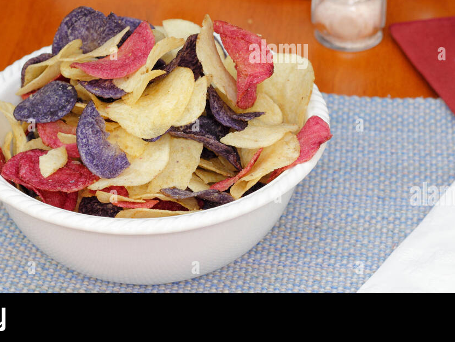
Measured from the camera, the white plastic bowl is 0.678m away.
